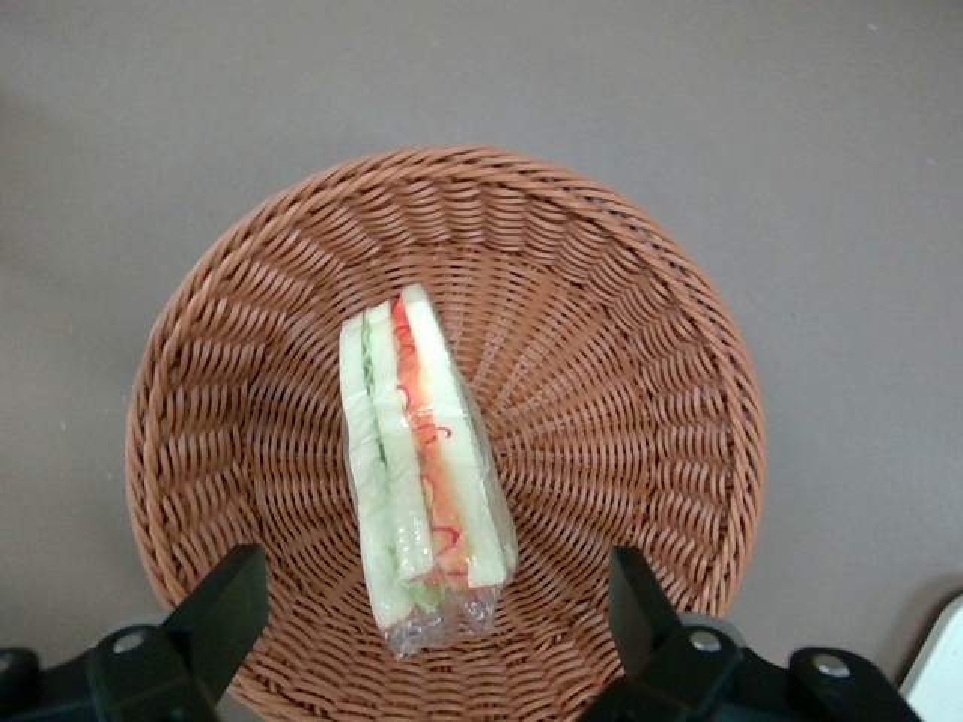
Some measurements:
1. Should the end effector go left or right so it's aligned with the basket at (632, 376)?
right
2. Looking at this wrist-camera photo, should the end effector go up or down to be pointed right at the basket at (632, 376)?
up
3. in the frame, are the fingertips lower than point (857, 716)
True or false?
false
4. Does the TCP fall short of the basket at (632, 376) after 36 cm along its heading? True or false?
false
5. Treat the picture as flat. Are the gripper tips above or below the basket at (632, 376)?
below
